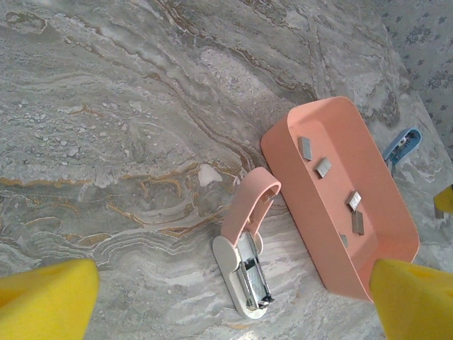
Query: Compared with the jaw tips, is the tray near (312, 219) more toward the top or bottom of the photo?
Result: top
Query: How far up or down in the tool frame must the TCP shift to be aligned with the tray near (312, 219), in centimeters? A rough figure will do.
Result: down 7
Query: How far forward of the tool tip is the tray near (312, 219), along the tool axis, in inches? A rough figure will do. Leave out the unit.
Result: 5
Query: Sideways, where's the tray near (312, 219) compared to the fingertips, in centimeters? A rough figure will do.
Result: right 7
